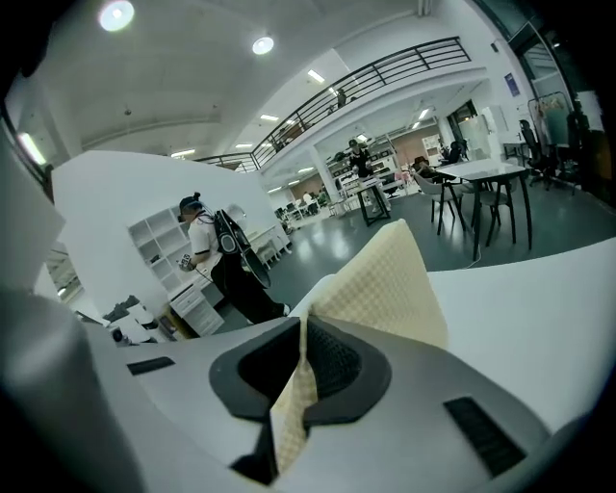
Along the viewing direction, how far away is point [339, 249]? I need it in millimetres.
Depth: 2461mm.
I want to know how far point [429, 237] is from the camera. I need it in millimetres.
1525mm or so.
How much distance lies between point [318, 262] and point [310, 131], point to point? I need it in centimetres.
It's about 387.5cm.
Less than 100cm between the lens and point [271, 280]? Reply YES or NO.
NO.
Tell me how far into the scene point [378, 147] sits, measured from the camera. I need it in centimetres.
Looks like 326.7cm.
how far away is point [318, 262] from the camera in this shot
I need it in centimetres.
About 239.4cm from the camera.
